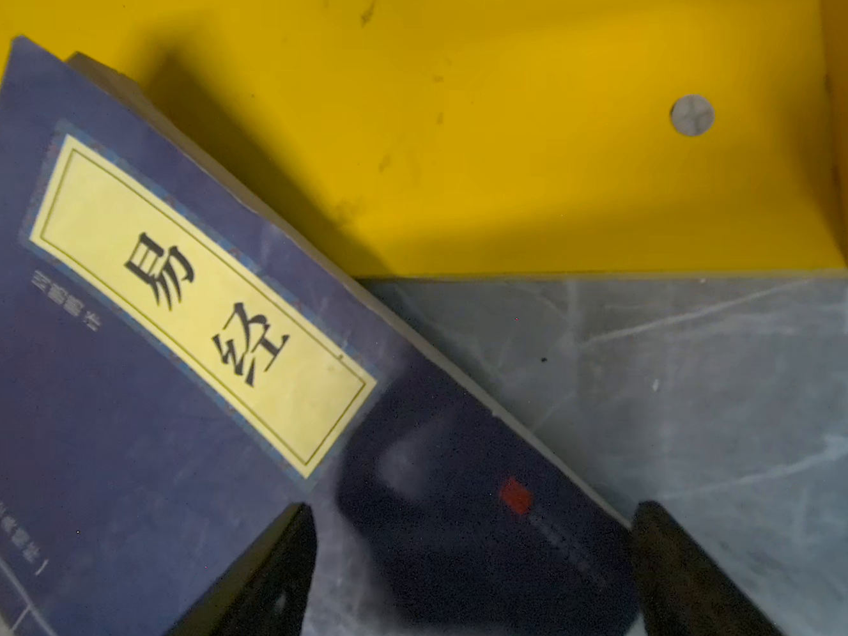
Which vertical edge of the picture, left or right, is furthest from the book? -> right
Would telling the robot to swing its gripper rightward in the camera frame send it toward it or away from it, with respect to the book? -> away from it
